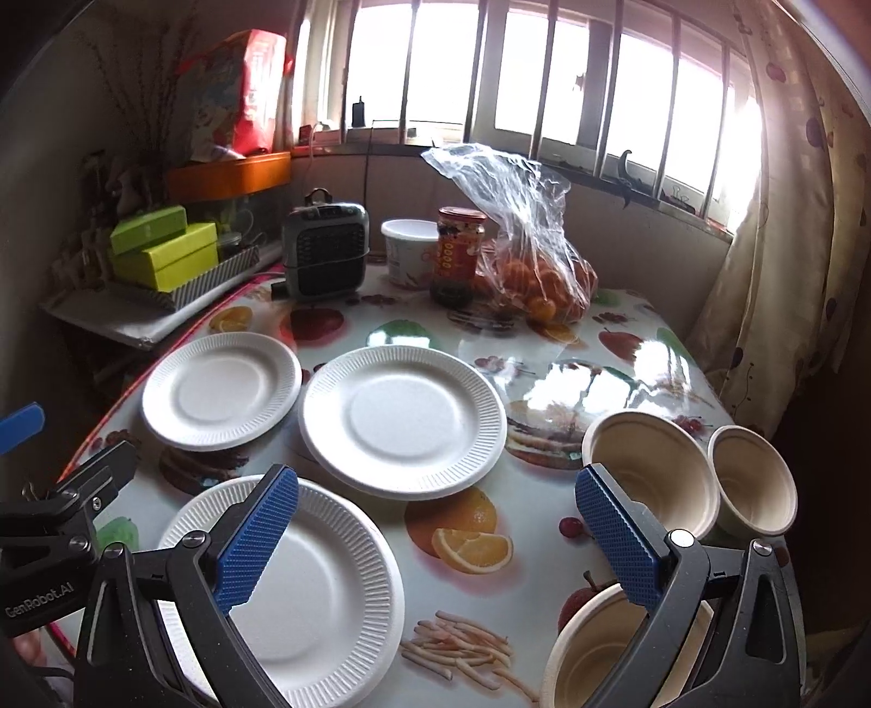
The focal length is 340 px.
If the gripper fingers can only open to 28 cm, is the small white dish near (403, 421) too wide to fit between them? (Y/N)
N.
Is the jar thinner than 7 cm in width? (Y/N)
Y.
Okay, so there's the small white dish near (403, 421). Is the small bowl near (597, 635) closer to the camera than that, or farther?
Closer.
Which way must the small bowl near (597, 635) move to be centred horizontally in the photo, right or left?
Left.
